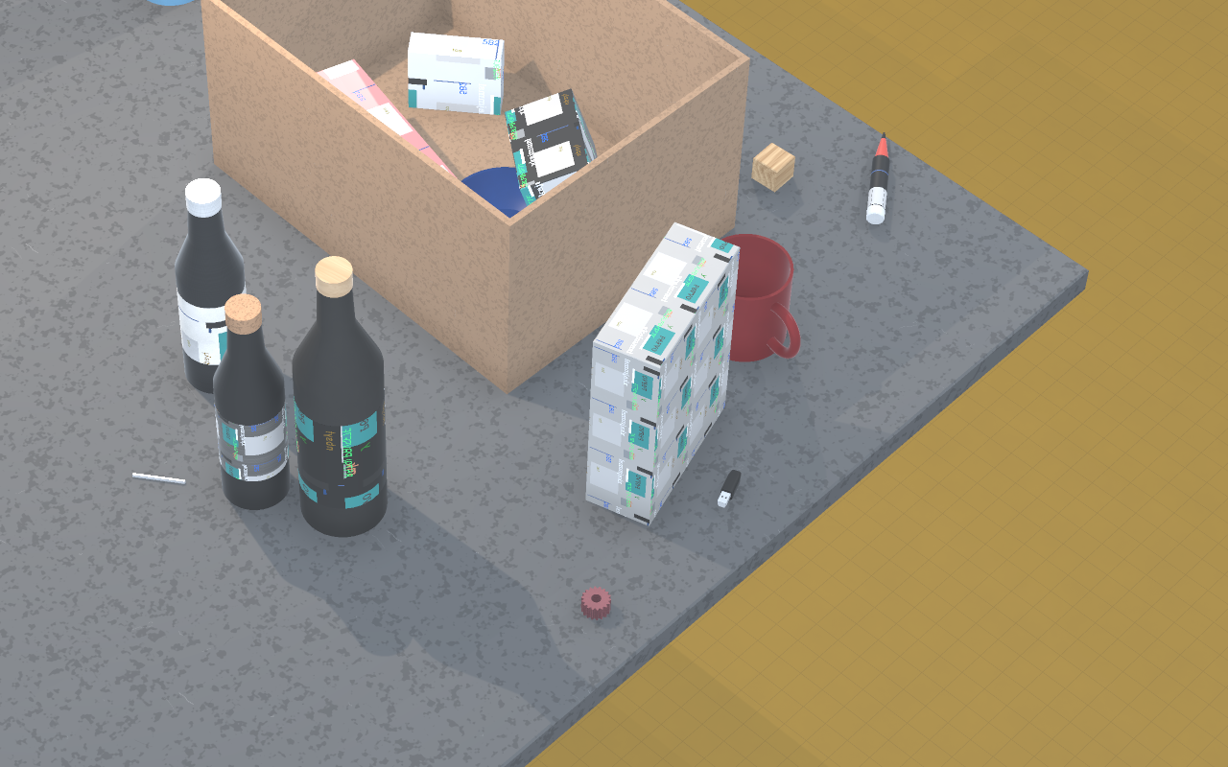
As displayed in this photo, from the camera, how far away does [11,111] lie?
3.15m

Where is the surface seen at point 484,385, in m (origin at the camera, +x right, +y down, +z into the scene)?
(-0.117, 0.002, 2.947)

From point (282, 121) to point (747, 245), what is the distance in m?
0.44

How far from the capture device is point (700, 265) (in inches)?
108.85

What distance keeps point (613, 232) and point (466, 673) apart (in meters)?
0.43

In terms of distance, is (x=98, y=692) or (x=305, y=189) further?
(x=305, y=189)

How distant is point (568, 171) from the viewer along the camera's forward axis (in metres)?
2.94

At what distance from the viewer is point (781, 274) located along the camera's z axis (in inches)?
117.16

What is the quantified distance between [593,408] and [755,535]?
196 mm

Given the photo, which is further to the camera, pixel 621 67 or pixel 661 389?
pixel 621 67

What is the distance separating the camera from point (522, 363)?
115.36 inches

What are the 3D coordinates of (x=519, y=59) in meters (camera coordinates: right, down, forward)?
(-0.092, -0.316, 3.189)

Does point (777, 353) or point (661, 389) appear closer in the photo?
point (661, 389)

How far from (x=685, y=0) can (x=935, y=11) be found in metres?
0.32

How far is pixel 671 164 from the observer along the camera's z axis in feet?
9.59

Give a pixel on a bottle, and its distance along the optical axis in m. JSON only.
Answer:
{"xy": [250, 412], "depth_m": 2.746}

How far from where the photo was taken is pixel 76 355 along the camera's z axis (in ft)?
9.69

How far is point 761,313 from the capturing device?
2930 mm
